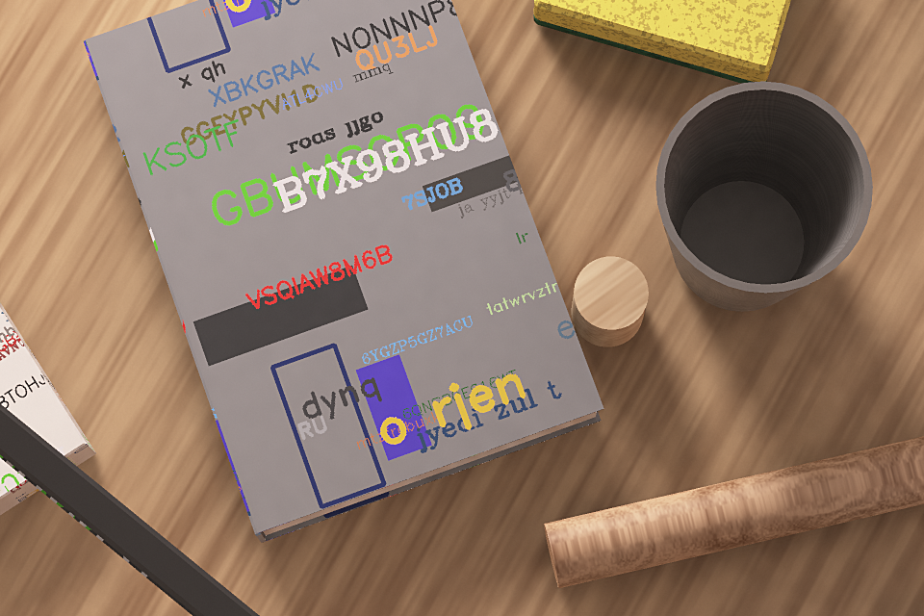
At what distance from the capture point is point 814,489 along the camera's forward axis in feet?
3.622

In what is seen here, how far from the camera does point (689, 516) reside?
110.3 cm

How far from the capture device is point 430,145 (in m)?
1.123

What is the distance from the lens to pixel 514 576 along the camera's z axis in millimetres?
1125

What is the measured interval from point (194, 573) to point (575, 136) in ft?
1.909

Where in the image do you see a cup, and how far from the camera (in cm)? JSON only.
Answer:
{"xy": [761, 193], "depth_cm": 114.7}

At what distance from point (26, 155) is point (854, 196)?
32.6cm

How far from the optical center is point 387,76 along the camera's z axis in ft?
3.702

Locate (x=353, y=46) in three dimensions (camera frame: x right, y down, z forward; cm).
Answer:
(-4.1, -10.0, 113.1)

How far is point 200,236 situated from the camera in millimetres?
1118

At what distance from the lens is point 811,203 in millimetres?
1123

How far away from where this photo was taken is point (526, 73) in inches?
45.69

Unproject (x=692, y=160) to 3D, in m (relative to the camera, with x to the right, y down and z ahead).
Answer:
(0.086, -0.055, 1.097)

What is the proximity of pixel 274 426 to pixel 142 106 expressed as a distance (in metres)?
0.134

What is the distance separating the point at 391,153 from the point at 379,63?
0.036 metres
